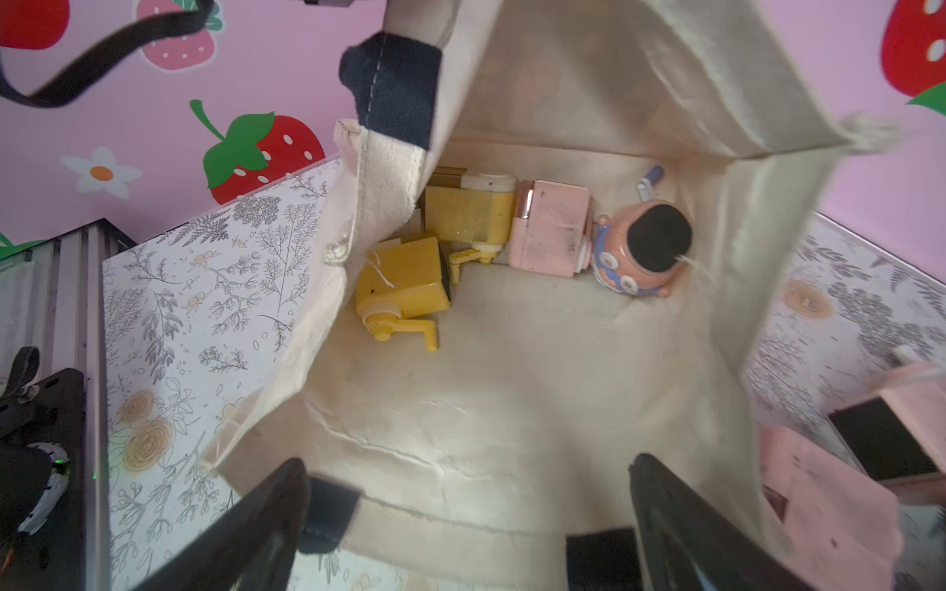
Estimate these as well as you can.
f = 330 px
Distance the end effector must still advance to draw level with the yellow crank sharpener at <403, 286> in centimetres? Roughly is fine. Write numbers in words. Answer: nineteen centimetres
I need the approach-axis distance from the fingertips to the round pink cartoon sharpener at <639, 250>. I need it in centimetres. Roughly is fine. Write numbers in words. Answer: seventeen centimetres
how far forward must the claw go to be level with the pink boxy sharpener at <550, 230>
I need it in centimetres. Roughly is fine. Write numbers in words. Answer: twenty-two centimetres
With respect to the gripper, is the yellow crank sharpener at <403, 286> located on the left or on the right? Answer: left
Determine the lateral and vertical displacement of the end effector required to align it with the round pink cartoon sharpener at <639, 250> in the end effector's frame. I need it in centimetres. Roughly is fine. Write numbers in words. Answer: right thirteen centimetres, up zero centimetres
